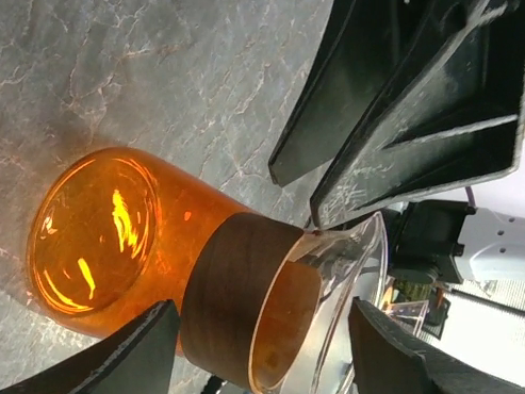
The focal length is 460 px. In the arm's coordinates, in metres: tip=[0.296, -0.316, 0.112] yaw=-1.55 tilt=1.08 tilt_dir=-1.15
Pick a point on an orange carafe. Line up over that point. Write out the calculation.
Orange carafe: pixel (129, 217)
Going straight down, the gripper lands at: (231, 297)
Gap right in the image ≈ 0.013 m, ignoring height (the point only appears left of the landing spot because of the viewpoint)
Gap up in the image ≈ 0.010 m
Image right, in the arm's axes = (cos(yaw), sin(yaw)) = (cos(-1.55), sin(-1.55)) = (0.021, -1.000)
Image up, in the arm's axes = (-sin(yaw), cos(yaw)) = (1.000, 0.021)
Move = gap right × image right + gap up × image up = 0.013 × (0.021, -1.000) + 0.010 × (1.000, 0.021) = (0.010, -0.013) m
Goal = tip + move = (0.296, -0.316) + (0.010, -0.013) = (0.306, -0.329) m
Distance to move = √(0.010² + (-0.013)²) = 0.016 m
Lined up before the move (within 0.02 m)? 0.016 < 0.02, so yes
